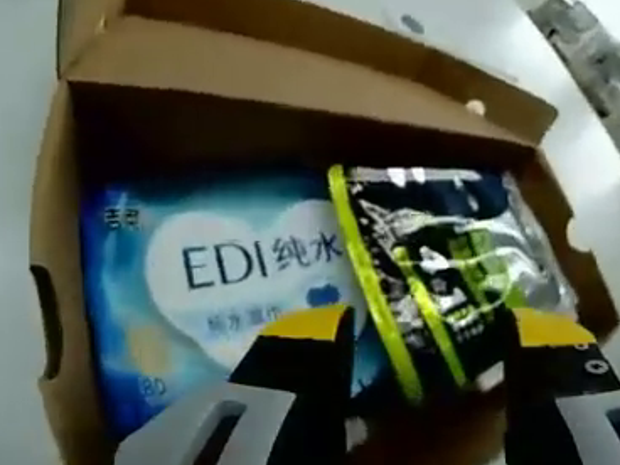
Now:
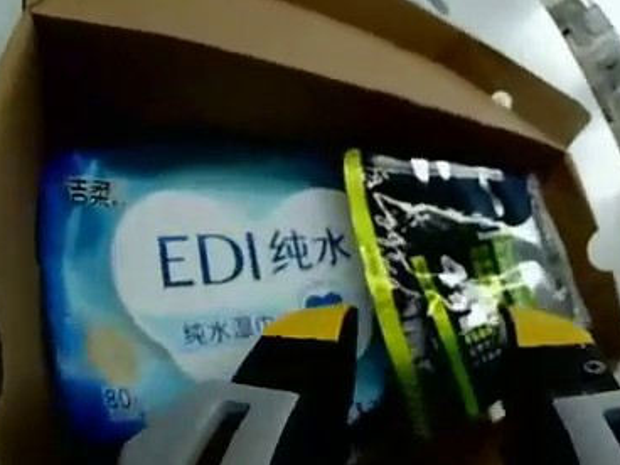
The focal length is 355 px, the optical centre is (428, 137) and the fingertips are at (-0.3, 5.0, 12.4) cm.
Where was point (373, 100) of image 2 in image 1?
[344, 122]
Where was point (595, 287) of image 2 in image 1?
[578, 267]
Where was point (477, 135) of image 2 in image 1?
[449, 143]
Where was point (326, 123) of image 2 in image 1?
[314, 146]
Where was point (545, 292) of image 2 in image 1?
[529, 278]
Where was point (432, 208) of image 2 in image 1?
[410, 210]
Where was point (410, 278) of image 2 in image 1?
[393, 267]
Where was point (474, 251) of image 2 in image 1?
[452, 243]
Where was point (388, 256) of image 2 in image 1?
[372, 250]
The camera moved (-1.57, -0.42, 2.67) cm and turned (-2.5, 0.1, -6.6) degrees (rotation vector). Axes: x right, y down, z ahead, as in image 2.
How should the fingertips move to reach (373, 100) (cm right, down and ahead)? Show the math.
Match in image 1: (344, 122)
Lens distortion: small
Corrected for the turn = (344, 122) rotated by (2.5, -0.1, 6.6) degrees = (346, 97)
Parallax in x = 346 - 373 = -27 px
Pixels from centre = 346 - 428 = -82 px
Depth = (focal length · move right - pixels from centre · move ahead) / parallax = (355 · (-1.57) - (-82) · 2.67) / (-27) = (-557.35 - (-218.94)) / (-27) = -338.41 / (-27) = 12.5 cm
Right of the camera = (x - centre x) · depth / focal length = (373 - 428) · 12.5 / 355 = -1.9 cm
Down from the camera = (y - centre y) · depth / focal length = (100 - 137) · 12.5 / 355 = -1.3 cm
From the fingertips = (right, down, depth) - fingertips = (-1.9, -1.3, 12.5) - (-0.3, 5.0, 12.4) = (-1.6, -6.3, 0.1) cm
Would closing now pinch that exact spot? no
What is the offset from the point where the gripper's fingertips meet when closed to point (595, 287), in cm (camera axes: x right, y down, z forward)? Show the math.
Match in image 1: (578, 267)
Lens distortion: too large to triangulate
Estimated depth ≈ 20.8 cm
Right of the camera ≈ 11.4 cm
Down from the camera ≈ 10.2 cm
From the fingertips = (right, down, depth) - fingertips = (11.4, 10.2, 20.8) - (-0.3, 5.0, 12.4) = (11.7, 5.2, 8.4) cm
Would closing now pinch that exact spot? no
